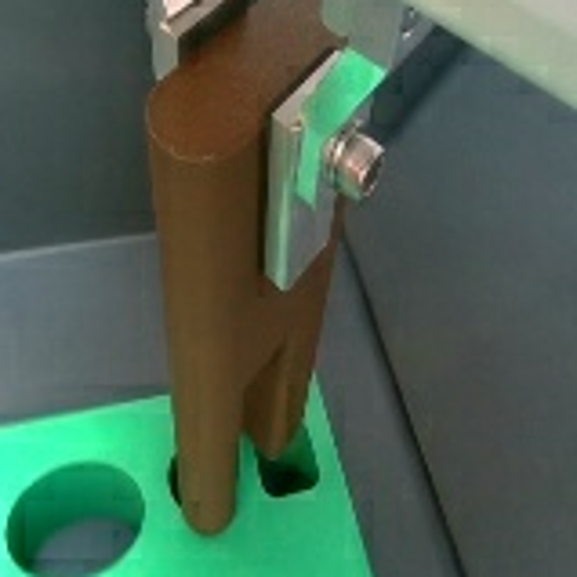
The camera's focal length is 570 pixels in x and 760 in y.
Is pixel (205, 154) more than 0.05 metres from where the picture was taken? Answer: Yes.
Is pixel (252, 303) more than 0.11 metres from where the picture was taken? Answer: Yes.
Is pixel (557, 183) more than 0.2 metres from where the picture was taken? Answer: Yes.
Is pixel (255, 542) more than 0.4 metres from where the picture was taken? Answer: No.
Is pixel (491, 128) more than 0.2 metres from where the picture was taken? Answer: Yes.
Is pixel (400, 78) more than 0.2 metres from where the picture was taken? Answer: Yes.
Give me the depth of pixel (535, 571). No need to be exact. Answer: 0.27 metres.
